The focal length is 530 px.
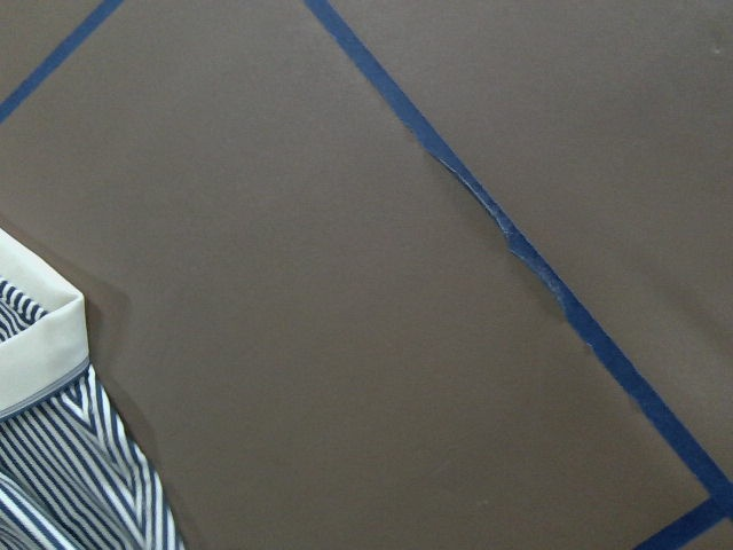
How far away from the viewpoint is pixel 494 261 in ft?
0.837

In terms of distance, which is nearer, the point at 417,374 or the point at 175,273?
the point at 417,374

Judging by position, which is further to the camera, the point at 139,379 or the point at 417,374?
the point at 139,379

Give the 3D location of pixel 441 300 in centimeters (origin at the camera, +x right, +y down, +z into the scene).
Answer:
(3.6, 1.3, 25.9)

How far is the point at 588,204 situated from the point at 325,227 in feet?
0.419

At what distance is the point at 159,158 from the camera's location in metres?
0.298

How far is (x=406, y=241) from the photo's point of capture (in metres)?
0.265

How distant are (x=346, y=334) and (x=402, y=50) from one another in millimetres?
147

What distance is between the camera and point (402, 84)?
0.270m

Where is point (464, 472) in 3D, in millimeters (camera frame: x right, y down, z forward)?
(46, 95, 252)

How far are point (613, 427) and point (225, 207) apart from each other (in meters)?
0.221

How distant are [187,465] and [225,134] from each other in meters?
0.180

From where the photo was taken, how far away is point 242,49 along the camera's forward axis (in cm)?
29.1

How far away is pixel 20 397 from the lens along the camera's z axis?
0.947ft

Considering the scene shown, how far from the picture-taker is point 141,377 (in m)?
0.293

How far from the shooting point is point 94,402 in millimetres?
292

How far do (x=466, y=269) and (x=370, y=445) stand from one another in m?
0.099

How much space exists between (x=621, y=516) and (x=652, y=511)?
1.3 cm

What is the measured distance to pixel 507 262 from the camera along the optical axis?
9.99 inches

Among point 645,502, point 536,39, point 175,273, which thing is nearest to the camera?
point 645,502

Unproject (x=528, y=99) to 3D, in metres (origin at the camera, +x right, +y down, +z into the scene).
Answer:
(0.078, -0.084, 0.256)

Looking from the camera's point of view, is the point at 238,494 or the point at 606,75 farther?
the point at 238,494

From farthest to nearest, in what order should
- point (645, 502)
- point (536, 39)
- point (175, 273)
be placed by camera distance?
point (175, 273)
point (536, 39)
point (645, 502)
